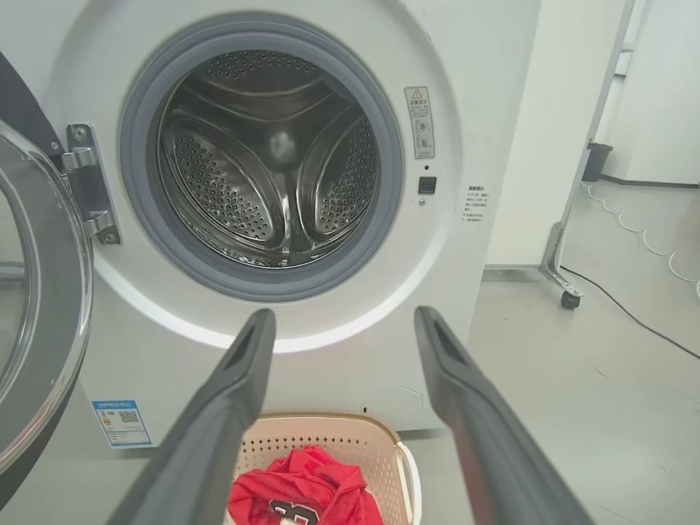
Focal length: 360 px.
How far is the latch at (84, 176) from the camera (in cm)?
38.7
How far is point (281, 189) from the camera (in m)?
0.75
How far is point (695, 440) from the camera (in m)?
0.68
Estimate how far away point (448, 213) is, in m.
0.44
